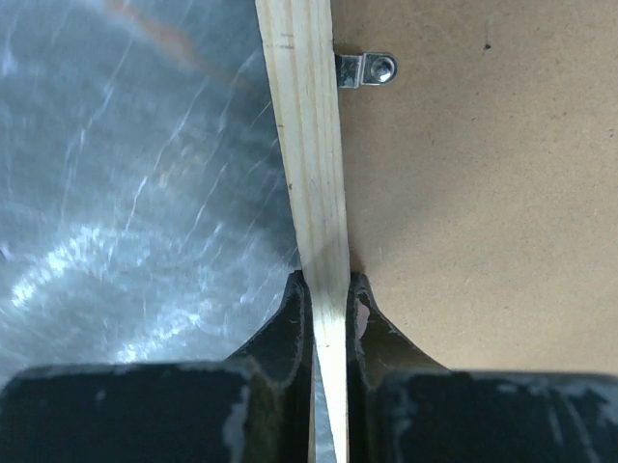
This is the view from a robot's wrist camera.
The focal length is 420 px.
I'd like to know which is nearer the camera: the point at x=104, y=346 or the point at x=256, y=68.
The point at x=256, y=68

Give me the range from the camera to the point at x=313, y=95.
~4.3 inches

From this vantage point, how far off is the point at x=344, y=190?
~5.5 inches

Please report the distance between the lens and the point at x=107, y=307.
~6.1 inches

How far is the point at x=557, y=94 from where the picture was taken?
~4.9 inches

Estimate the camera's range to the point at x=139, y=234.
~5.4 inches

